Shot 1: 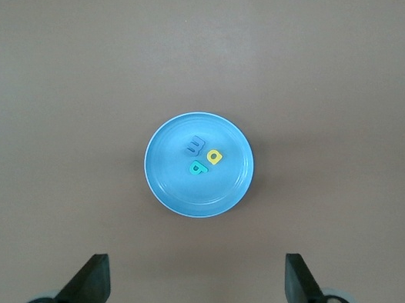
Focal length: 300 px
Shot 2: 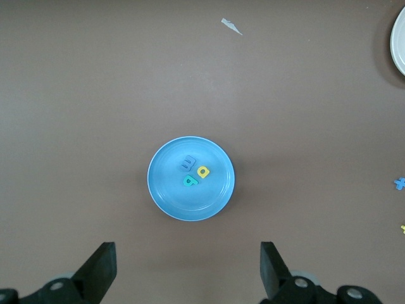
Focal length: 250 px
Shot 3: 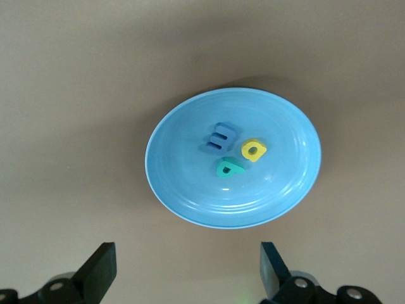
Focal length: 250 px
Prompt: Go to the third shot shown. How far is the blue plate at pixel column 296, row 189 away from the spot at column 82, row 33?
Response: ~28.5 centimeters

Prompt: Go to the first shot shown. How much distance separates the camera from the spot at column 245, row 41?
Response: ~51.7 centimeters

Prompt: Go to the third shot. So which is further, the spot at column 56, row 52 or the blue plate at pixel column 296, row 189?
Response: The blue plate at pixel column 296, row 189

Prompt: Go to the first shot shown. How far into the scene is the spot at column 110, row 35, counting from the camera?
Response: ~52.5 centimeters

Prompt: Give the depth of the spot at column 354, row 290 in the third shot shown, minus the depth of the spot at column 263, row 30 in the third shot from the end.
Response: -41.6 centimeters

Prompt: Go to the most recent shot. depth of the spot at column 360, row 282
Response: ~44.7 centimeters

